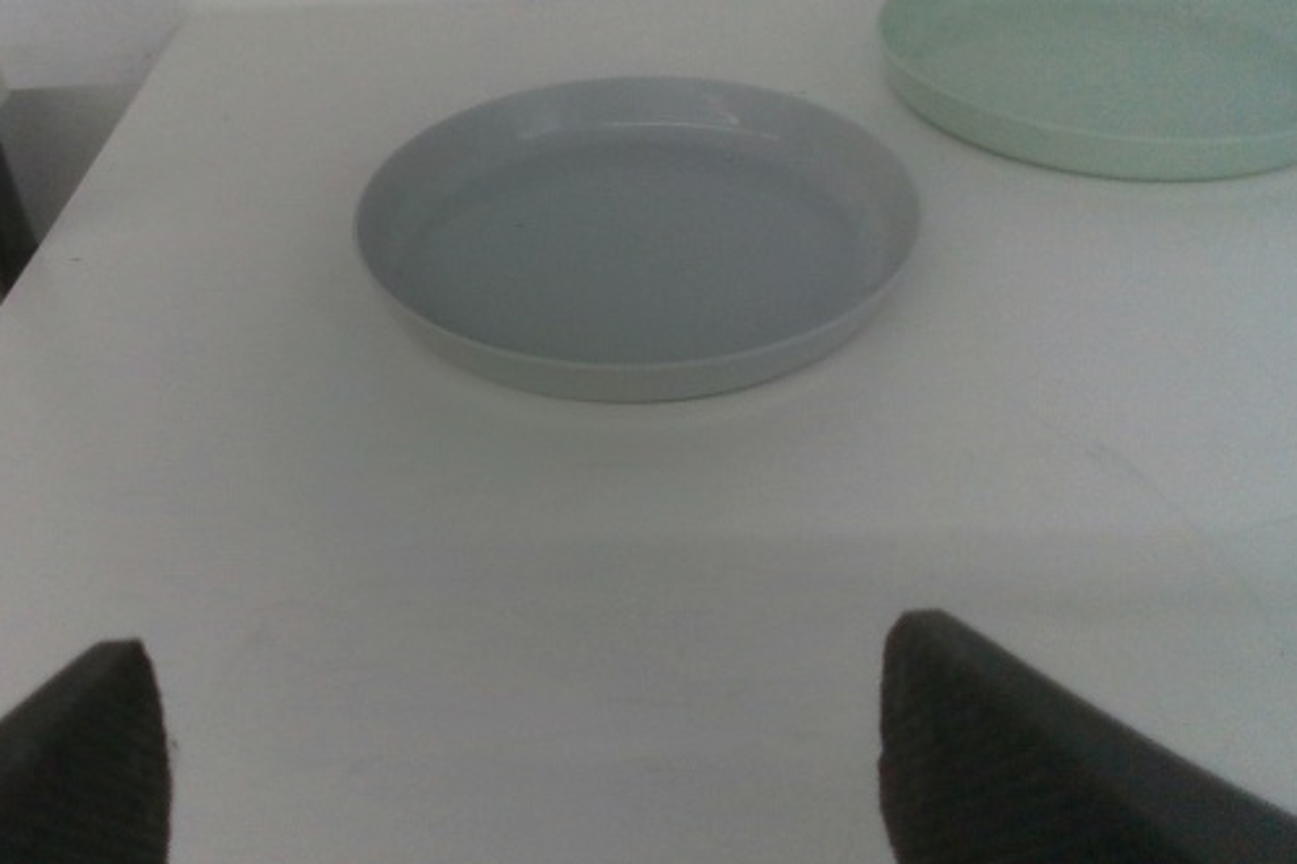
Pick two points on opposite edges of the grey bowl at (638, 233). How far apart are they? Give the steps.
Physical size ≈ 18.5 cm
Edge pixels: (356, 240), (914, 240)
Size in pixels = 914 − 356 = 558 px
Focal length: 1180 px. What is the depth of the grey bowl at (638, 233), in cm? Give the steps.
Depth = focal length × physical size ÷ size in pixels = 1180 × 18.5 ÷ 558 = 39.1 cm
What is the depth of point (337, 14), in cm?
60.5
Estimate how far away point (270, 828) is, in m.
0.247
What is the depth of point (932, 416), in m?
0.332
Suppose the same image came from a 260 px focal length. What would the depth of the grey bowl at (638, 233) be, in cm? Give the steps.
Depth = focal length × physical size ÷ size in pixels = 260 × 18.5 ÷ 558 = 8.6 cm
